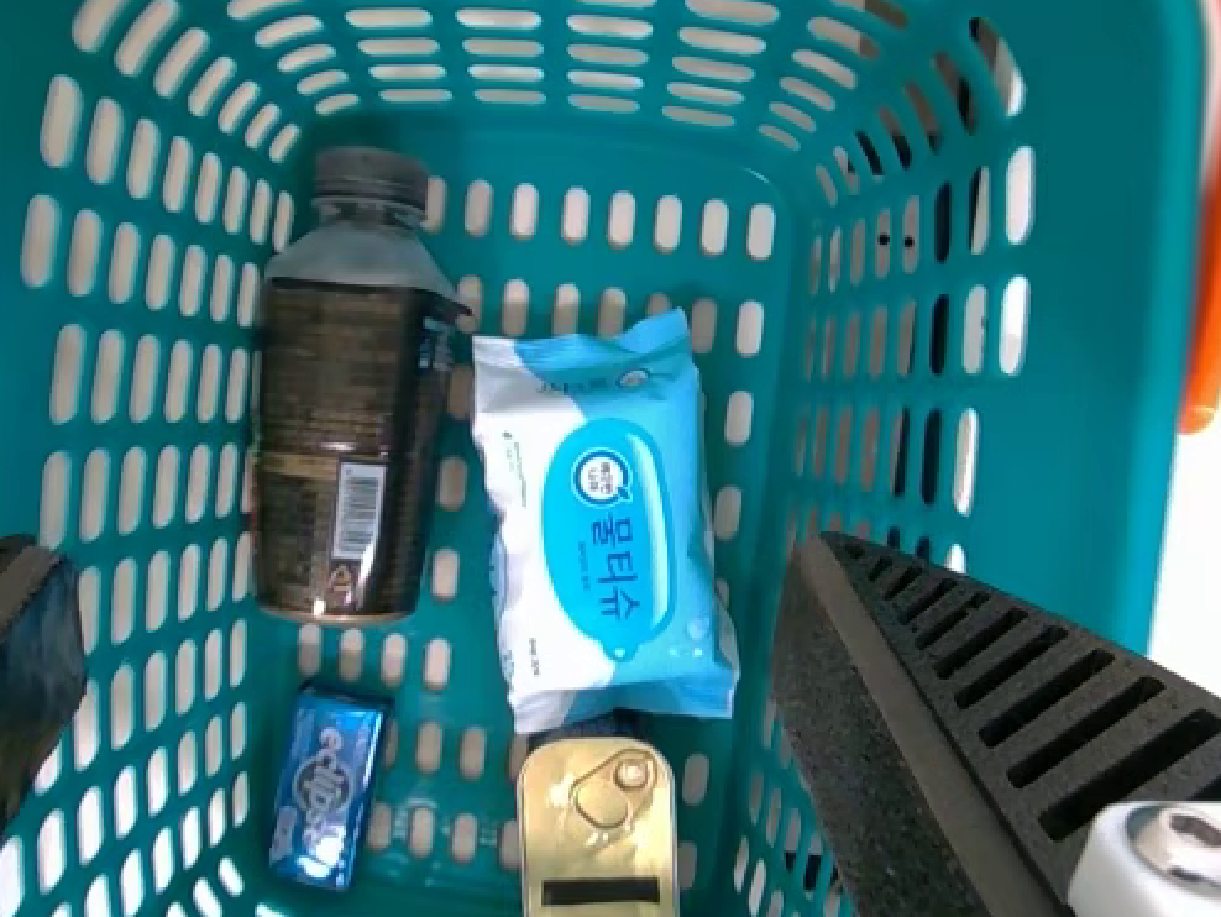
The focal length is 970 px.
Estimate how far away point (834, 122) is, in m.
0.309
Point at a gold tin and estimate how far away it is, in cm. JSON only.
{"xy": [596, 891], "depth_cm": 35.0}
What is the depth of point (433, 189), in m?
0.384
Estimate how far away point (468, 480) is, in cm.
39.2
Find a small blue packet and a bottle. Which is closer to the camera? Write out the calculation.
Small blue packet: pixel (327, 789), depth ≈ 38.2 cm
Bottle: pixel (362, 409), depth ≈ 32.2 cm
Depths: 32.2 < 38.2
Closer: bottle
